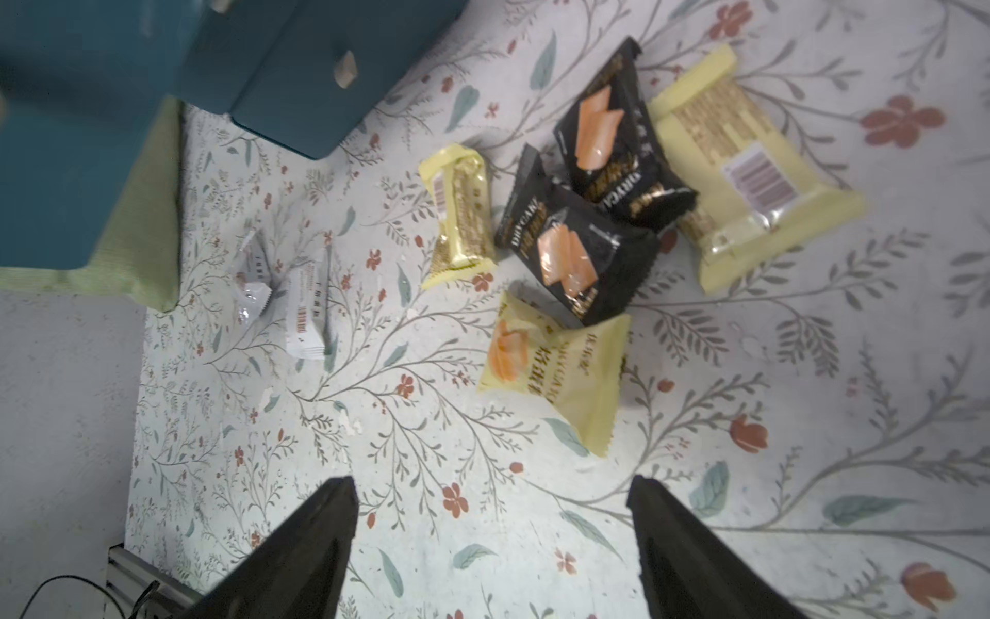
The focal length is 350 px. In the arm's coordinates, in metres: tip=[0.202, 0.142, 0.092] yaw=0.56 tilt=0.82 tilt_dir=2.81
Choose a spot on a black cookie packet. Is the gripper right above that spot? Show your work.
Black cookie packet: pixel (624, 177)
Going straight down, the gripper lands at: (595, 438)
Gap right in the picture ≈ 0.024 m
Gap up in the picture ≈ 0.109 m
Picture right, in the arm's axes = (cos(yaw), sin(yaw)) = (cos(0.56), sin(0.56)) = (0.847, 0.531)
Picture up, in the arm's axes = (-sin(yaw), cos(yaw)) = (-0.531, 0.847)
Move = gap right * picture right + gap up * picture up = 0.024 * (0.847, 0.531) + 0.109 * (-0.531, 0.847) = (-0.038, 0.105) m
Target = tip + move = (0.202, 0.142) + (-0.038, 0.105) = (0.164, 0.247) m
Length of the move = sqrt((-0.038)^2 + 0.105^2) = 0.112 m
Lined up (within 0.02 m)? 0.112 >= 0.02, so no
